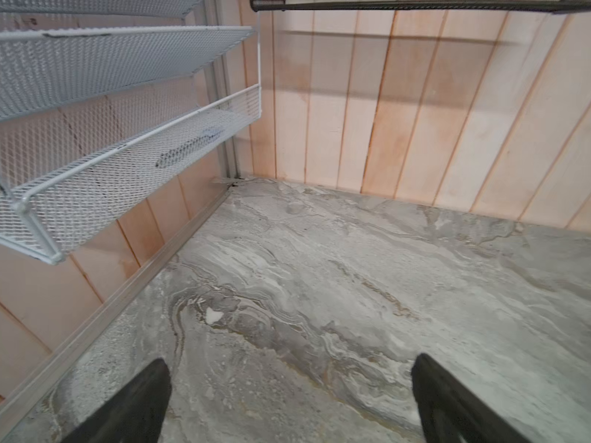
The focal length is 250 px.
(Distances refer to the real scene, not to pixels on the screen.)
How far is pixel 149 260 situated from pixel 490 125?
1.936 ft

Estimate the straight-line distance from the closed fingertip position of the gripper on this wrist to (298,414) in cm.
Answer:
15.7

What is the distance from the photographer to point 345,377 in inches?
9.20

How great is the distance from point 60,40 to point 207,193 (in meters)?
0.394

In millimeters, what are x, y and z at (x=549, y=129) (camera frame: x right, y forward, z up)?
(381, 384, 129)

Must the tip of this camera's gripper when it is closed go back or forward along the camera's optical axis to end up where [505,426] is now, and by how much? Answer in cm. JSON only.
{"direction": "back", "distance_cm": 3.2}

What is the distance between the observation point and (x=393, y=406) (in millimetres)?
217

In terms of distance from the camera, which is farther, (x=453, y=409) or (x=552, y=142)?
(x=552, y=142)

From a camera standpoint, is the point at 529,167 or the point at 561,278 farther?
the point at 529,167

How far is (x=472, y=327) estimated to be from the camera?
27.5 cm

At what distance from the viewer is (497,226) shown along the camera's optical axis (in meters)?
0.411

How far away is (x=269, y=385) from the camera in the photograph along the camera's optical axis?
0.746ft

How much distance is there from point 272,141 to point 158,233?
27.7 centimetres

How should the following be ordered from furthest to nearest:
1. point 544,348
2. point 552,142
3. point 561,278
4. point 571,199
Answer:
point 571,199
point 552,142
point 561,278
point 544,348

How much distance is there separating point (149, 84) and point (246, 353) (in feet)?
1.095

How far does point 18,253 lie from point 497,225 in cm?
63.3

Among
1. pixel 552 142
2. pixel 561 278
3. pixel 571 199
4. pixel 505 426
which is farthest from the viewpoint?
pixel 571 199

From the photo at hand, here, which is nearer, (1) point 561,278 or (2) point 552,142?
(1) point 561,278

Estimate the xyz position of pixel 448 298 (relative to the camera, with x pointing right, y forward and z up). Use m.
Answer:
(0.185, 0.304, -0.088)

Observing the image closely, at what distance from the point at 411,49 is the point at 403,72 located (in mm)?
29

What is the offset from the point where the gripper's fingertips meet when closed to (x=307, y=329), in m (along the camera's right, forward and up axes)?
(0.016, 0.178, -0.058)

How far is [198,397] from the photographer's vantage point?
0.717 feet

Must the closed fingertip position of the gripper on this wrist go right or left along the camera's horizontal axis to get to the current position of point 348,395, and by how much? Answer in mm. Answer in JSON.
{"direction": "right", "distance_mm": 50}

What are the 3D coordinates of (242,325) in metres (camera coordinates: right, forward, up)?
(-0.060, 0.274, -0.109)

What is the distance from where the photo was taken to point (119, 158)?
194 millimetres

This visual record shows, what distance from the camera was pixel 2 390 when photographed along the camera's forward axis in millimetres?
250

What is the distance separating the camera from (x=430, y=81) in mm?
399
